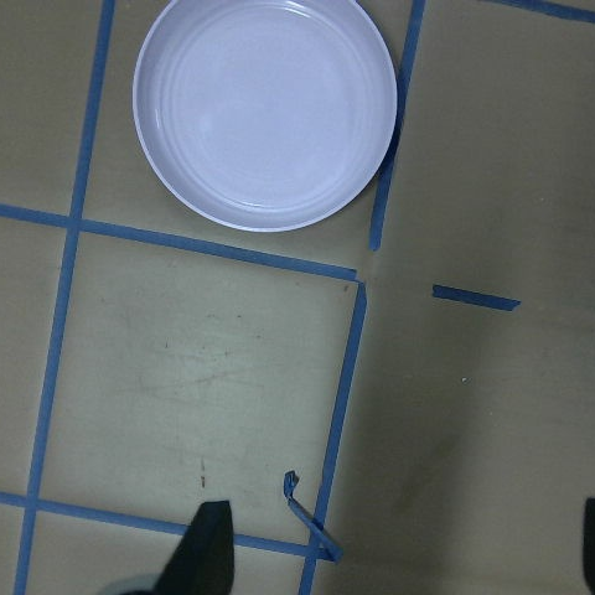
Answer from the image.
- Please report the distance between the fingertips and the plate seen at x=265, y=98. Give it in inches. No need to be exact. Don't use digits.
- Fifteen inches
